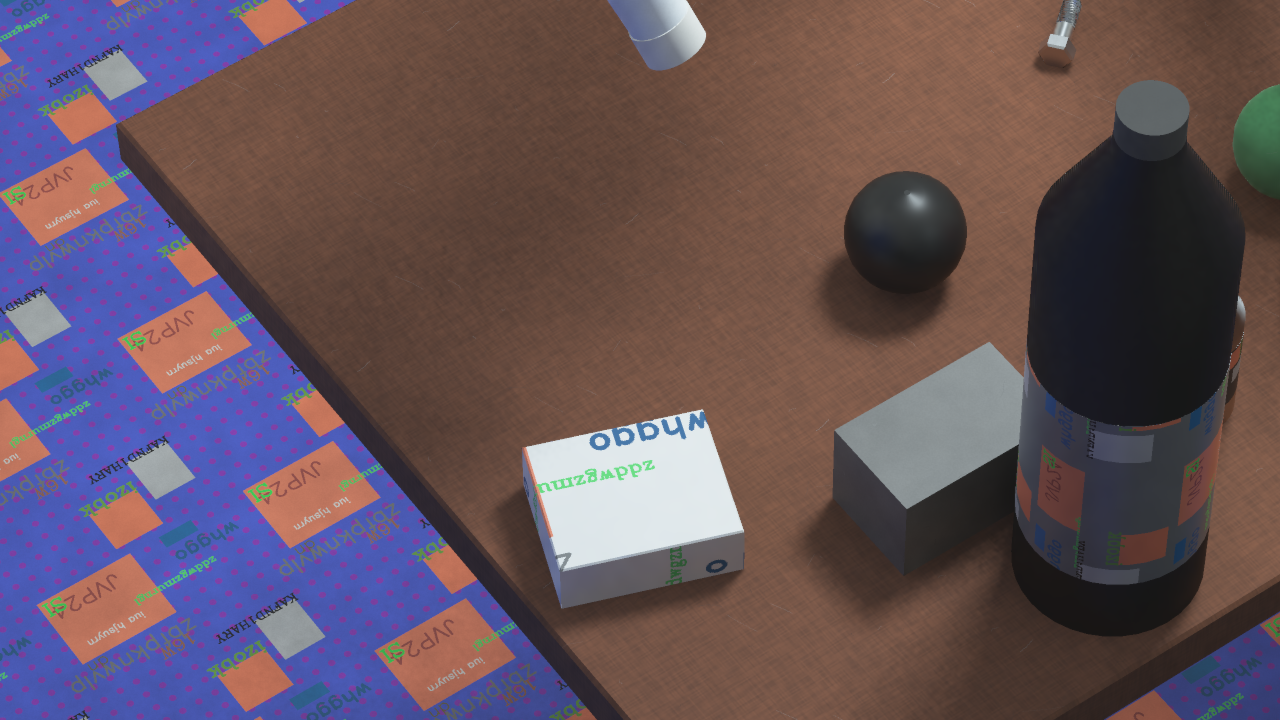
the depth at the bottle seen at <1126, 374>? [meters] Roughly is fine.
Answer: 2.1 metres
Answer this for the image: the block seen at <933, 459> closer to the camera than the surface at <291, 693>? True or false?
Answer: True
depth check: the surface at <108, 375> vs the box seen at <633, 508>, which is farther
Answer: The surface at <108, 375>
